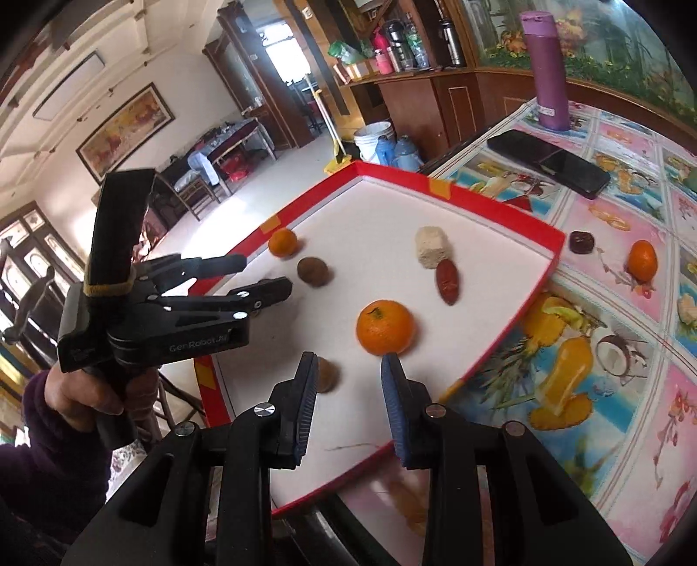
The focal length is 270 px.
What distance is pixel 152,246 from the camera at? A rough figure will do. Tell me briefly.
Answer:
About 344 cm from the camera.
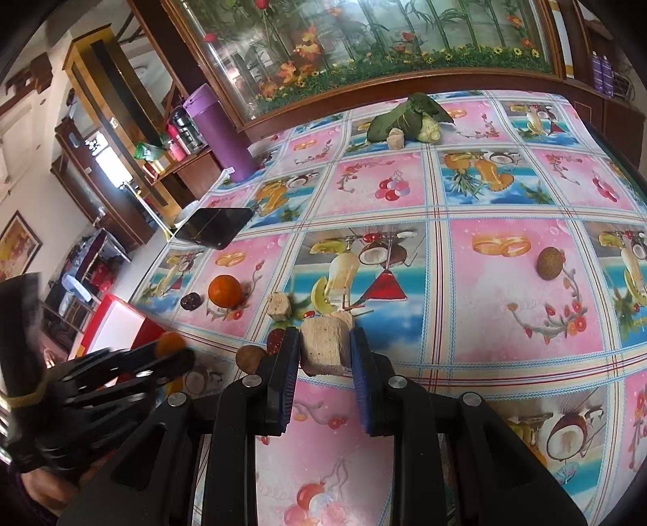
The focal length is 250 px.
What distance is pixel 212,361 from the camera at? A rough figure will do. Tell me briefly.
Answer:
About 20 cm from the camera.
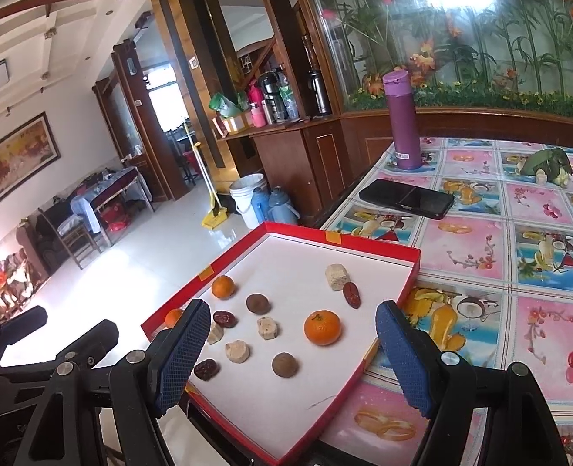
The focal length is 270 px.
What distance is pixel 253,4 from the camera at? A rough figure will do. Tell me briefly.
Answer:
About 347 cm from the camera.
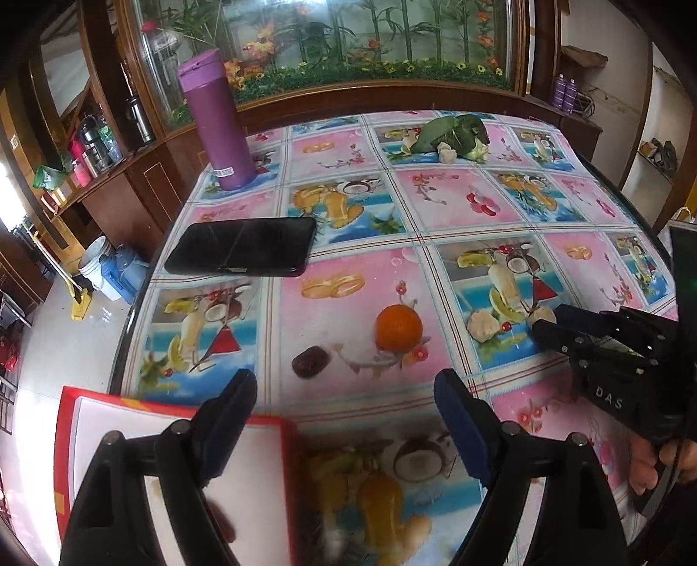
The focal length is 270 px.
What distance is pixel 451,86 from the camera at? A rough figure will do. Tell me briefly.
Answer:
About 85 cm from the camera.
